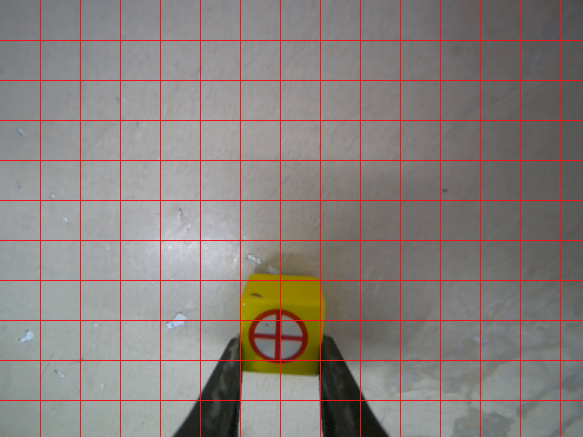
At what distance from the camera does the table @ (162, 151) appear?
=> About 9.4 cm
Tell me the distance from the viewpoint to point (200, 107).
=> About 9.0 cm
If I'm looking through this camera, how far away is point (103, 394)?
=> About 12.5 cm
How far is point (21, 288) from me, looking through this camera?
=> About 11.1 cm
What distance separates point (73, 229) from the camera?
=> About 10.3 cm
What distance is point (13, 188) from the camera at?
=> About 10.0 cm
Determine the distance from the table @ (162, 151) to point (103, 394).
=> About 12.4 cm
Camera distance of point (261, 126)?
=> About 9.1 cm
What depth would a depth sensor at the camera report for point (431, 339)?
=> About 11.0 cm
